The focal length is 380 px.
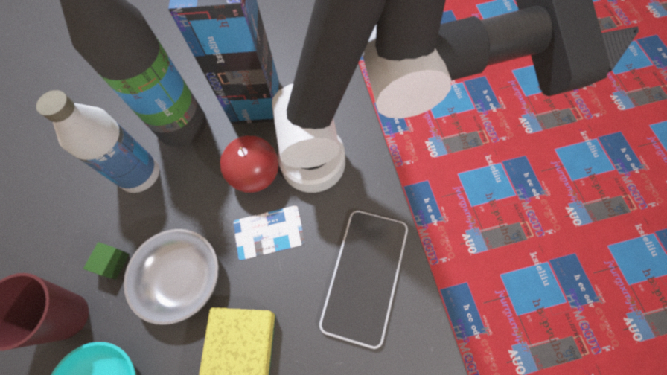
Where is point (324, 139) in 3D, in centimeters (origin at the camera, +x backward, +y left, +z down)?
(-40.7, 1.0, -5.1)

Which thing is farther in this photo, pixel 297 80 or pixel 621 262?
pixel 621 262

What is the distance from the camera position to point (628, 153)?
142.6 centimetres

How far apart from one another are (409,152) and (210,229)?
3.550 feet

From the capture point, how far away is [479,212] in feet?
4.483

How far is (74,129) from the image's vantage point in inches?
15.99

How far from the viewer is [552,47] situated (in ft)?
1.144

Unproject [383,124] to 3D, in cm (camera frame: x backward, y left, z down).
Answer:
(-152.5, -19.6, -25.0)

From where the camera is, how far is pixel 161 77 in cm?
44.4

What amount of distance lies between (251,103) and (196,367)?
335mm

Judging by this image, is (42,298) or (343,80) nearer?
(343,80)

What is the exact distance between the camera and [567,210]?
1353mm

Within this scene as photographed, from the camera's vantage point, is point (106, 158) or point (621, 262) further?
point (621, 262)

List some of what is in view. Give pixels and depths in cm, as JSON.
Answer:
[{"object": "box", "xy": [231, 54], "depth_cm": 43.4}, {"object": "phone", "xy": [364, 280], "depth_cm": 46.3}, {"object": "block", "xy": [106, 260], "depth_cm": 46.4}, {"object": "bowl", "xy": [170, 277], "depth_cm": 48.0}]

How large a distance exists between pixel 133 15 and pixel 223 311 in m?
0.328

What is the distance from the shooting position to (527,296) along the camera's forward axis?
4.101ft

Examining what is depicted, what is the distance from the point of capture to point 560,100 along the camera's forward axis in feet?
5.010

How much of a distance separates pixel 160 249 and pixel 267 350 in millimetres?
189
